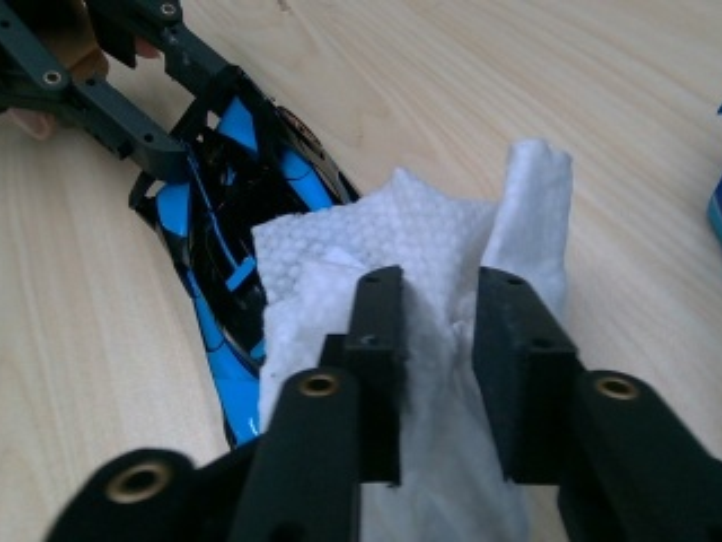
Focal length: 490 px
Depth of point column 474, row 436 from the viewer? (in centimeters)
approx. 8.8 cm
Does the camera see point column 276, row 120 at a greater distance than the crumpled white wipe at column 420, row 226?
yes
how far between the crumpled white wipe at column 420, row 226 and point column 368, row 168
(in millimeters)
approx. 120 mm
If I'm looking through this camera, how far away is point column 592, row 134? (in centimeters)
approx. 20.1 cm
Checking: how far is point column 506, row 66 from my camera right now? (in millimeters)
approx. 240 mm
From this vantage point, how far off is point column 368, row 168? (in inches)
approx. 8.5 in
